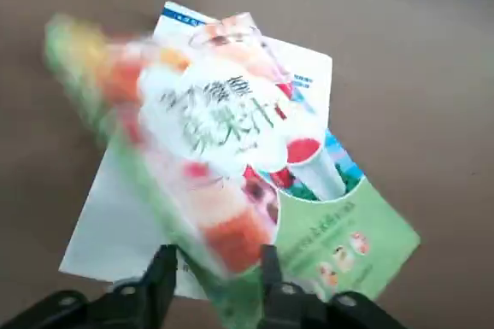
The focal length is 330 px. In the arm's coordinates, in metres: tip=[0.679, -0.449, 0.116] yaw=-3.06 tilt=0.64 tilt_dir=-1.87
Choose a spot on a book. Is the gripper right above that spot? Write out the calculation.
Book: at (236, 243)
Going straight down, the gripper lands at: (204, 272)
Error right in the image ≈ 0.021 m
Error up in the image ≈ 0.018 m
Image right, in the arm's axes = (cos(yaw), sin(yaw)) = (cos(-3.06), sin(-3.06)) = (-0.997, -0.082)
Image up, in the arm's axes = (-sin(yaw), cos(yaw)) = (0.082, -0.997)
Move = error right × image right + error up × image up = 0.021 × (-0.997, -0.082) + 0.018 × (0.082, -0.997) = (-0.019, -0.020) m
Goal = tip + move = (0.679, -0.449) + (-0.019, -0.020) = (0.660, -0.469) m
Length of the move = √((-0.019)² + (-0.020)²) = 0.028 m
Lined up (within 0.02 m)? 0.028 ≥ 0.02, so no
